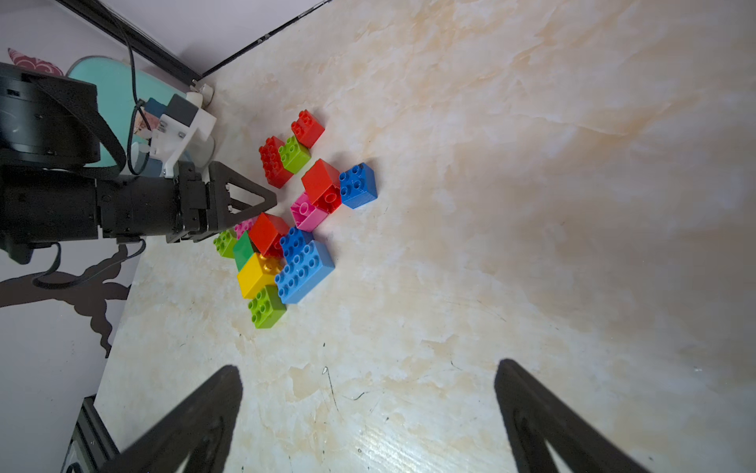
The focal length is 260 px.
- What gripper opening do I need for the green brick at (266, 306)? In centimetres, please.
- About 4cm.
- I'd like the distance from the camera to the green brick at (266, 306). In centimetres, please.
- About 28cm.
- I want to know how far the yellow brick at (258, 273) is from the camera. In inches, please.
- About 11in.
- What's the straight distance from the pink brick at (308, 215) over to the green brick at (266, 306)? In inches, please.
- About 4in.
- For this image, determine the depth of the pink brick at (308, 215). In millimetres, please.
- About 286mm.
